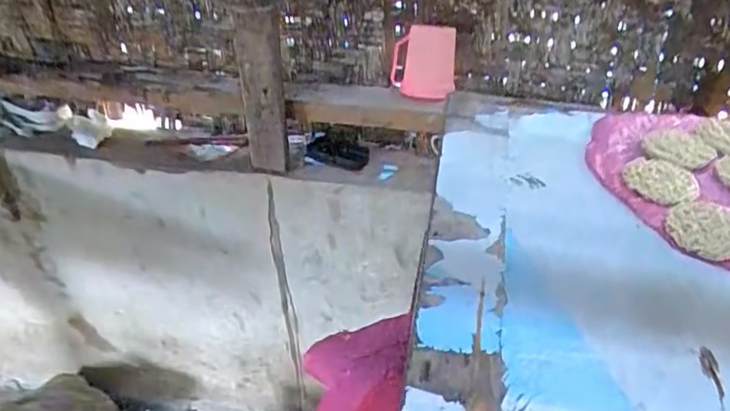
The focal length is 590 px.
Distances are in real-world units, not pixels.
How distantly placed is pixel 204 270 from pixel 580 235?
818 mm

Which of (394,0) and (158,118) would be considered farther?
(158,118)

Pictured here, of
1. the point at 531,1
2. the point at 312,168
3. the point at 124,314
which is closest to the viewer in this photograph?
the point at 531,1

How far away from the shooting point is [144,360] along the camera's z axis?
142.7cm

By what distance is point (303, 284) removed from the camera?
1.175 m

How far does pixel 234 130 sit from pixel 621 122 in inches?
25.90

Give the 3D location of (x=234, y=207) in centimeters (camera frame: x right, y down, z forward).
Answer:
(-23.5, 0.4, 108.2)

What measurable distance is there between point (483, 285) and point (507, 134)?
0.272 m

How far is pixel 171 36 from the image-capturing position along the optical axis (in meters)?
1.080

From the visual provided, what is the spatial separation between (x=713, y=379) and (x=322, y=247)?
2.492 ft

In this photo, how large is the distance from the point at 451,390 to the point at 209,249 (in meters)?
0.823

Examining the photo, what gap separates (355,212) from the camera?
3.350ft

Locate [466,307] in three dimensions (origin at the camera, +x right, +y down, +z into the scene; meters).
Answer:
(0.083, 0.083, 0.478)

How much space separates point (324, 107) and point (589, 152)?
0.465m

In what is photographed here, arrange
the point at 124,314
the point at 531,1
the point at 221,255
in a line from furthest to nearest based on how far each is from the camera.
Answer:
1. the point at 124,314
2. the point at 221,255
3. the point at 531,1

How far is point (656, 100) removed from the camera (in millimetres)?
941

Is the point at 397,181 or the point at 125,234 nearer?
the point at 397,181

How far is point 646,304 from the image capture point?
48.8cm

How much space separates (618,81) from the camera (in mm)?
951

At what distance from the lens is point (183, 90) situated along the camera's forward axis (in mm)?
1033

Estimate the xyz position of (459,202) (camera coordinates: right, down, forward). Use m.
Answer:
(0.095, -0.003, 0.586)

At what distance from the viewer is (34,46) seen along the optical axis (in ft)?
3.585
